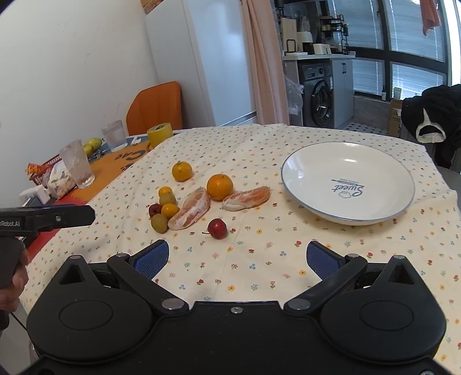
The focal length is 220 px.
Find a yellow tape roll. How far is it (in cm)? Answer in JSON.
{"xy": [162, 132], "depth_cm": 61.2}
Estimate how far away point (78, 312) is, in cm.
4.2
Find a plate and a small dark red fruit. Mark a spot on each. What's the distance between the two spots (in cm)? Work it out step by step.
Plate: pixel (351, 184), depth ≈ 30.9 cm
Small dark red fruit: pixel (216, 228), depth ≈ 26.5 cm
Offset in the image plane ≈ 21.5 cm
Depth offset = 30.9 - 26.5 = 4.4 cm
Total distance = sqrt(offset in the image plane^2 + depth offset^2) = sqrt(21.5^2 + 4.4^2) = 21.9 cm
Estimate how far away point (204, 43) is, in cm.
89.3
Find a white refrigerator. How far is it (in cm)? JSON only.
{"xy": [197, 39], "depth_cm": 85.9}
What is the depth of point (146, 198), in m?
0.383
